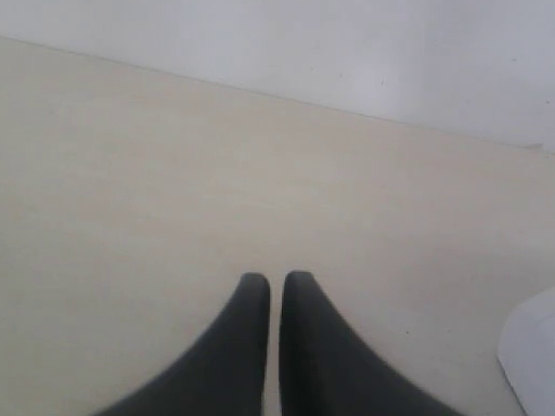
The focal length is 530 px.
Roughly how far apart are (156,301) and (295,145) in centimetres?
27.3

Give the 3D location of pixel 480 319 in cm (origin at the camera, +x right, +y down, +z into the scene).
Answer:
(15.2, 8.3, 40.3)

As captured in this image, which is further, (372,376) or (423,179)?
(423,179)

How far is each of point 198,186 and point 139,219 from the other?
70 millimetres

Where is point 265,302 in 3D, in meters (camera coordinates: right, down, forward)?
(-0.002, 0.018, 0.103)

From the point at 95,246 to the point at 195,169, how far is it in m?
0.137

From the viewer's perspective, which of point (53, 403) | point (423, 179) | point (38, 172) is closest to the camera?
point (53, 403)

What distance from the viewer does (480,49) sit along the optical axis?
62.7 cm

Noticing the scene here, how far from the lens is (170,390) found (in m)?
0.069

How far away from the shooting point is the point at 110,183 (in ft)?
1.463

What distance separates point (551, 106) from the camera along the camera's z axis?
67.0 cm

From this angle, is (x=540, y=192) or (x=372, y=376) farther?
(x=540, y=192)

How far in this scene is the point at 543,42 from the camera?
0.621 m

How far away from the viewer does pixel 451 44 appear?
2.053 ft

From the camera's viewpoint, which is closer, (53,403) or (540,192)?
(53,403)

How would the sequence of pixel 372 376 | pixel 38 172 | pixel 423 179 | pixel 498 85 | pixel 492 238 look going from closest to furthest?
pixel 372 376 < pixel 38 172 < pixel 492 238 < pixel 423 179 < pixel 498 85

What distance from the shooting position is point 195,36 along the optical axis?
631 millimetres

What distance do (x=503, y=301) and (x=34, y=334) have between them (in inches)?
13.31

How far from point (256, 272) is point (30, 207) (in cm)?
17.5

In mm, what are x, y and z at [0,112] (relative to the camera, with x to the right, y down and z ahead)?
(-259, -90, 503)

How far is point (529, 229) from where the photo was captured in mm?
533

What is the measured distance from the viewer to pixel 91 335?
32.1cm

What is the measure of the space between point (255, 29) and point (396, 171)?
0.236 meters
